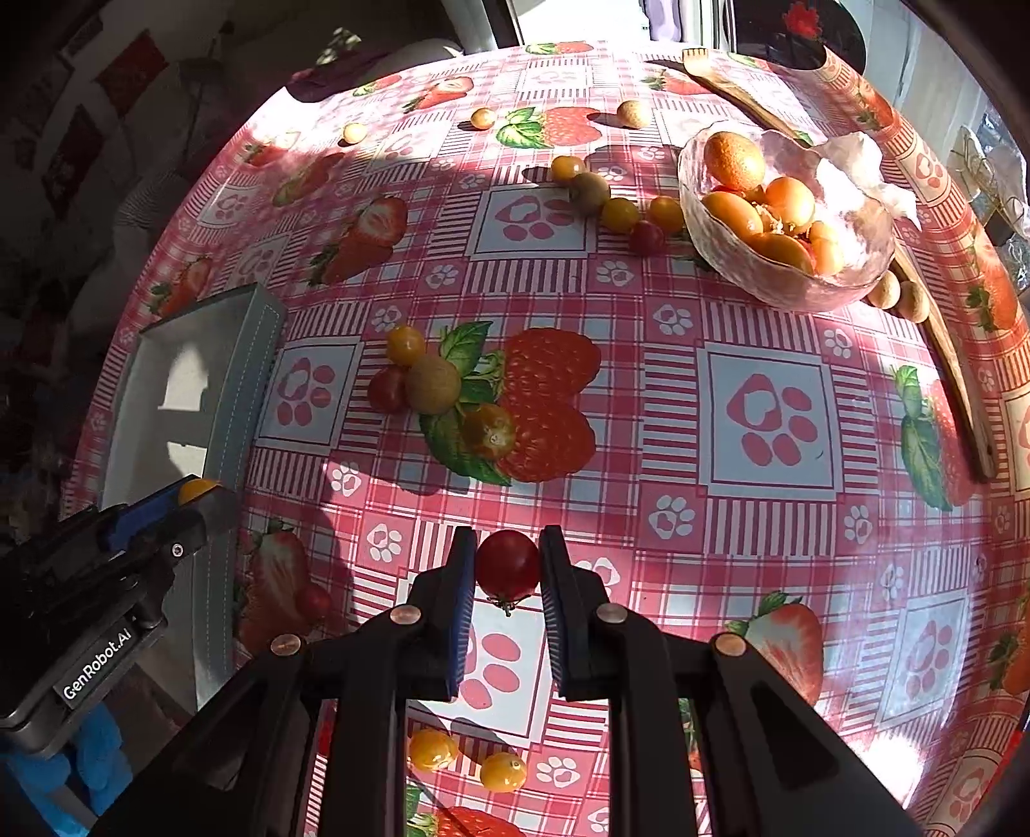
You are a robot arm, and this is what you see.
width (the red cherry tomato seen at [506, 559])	2.1 cm.
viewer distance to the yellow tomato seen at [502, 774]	12.2 cm.
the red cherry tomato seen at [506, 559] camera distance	10.7 cm.
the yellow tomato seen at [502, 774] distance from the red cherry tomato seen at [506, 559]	10.8 cm.
